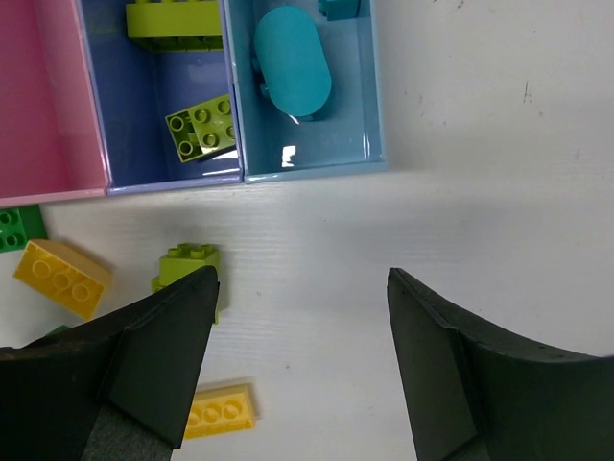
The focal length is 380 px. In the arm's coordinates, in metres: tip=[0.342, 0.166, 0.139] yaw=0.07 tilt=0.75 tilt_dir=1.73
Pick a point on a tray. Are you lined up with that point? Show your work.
Tray: pixel (307, 173)
Going straight down, the gripper lands at: (322, 232)
Offset right in the picture ≈ -0.002 m
Offset up in the picture ≈ 0.041 m
Picture right, in the arm's axes = (cos(yaw), sin(yaw)) = (cos(0.07), sin(0.07)) = (0.998, 0.070)
Picture up, in the arm's axes = (-sin(yaw), cos(yaw)) = (-0.070, 0.998)
Move = offset right × picture right + offset up × picture up = -0.002 × (0.998, 0.070) + 0.041 × (-0.070, 0.998) = (-0.005, 0.041) m
New position = tip + move = (0.342, 0.166) + (-0.005, 0.041) = (0.337, 0.207) m
Distance to move = √((-0.005)² + 0.041²) = 0.041 m
Lined up (within 0.02 m)? 0.041 ≥ 0.02, so no
